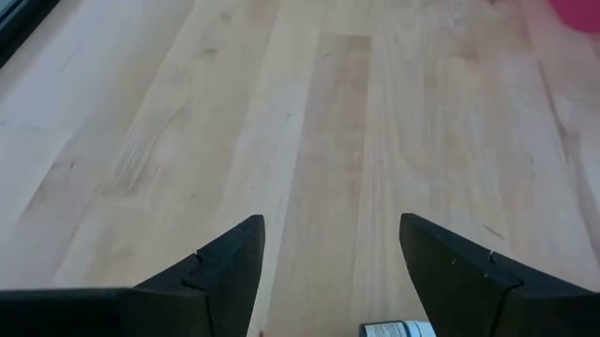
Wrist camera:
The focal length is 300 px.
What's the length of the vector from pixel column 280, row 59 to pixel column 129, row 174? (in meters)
0.154 m
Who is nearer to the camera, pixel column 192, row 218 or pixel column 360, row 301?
Pixel column 360, row 301
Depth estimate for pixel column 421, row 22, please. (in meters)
0.279 m
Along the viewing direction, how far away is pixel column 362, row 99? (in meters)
0.239 m
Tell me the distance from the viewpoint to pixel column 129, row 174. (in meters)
0.218 m
